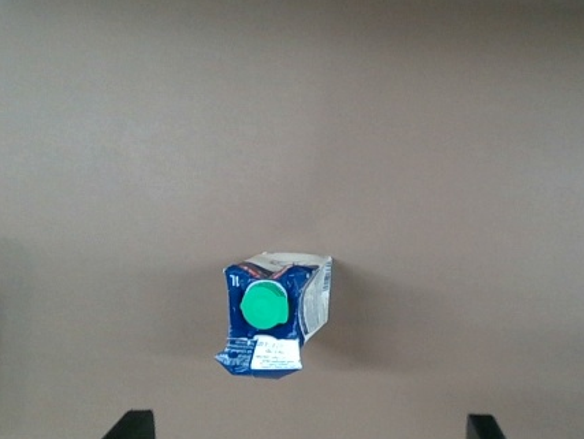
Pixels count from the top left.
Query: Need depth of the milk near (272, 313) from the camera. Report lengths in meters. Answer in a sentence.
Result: The milk near (272, 313) appears at a camera distance of 0.371 m.
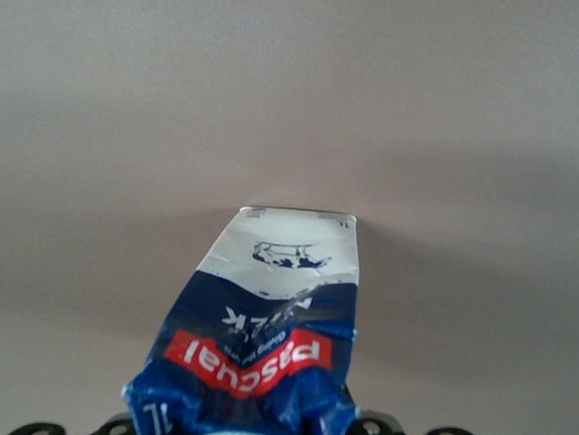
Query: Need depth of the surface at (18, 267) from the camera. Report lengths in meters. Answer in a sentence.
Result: The surface at (18, 267) appears at a camera distance of 0.316 m.
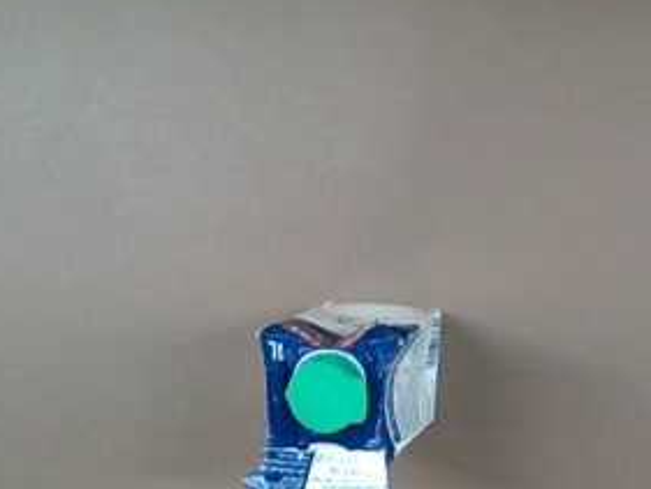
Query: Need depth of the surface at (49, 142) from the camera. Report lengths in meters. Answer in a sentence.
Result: The surface at (49, 142) appears at a camera distance of 0.611 m.
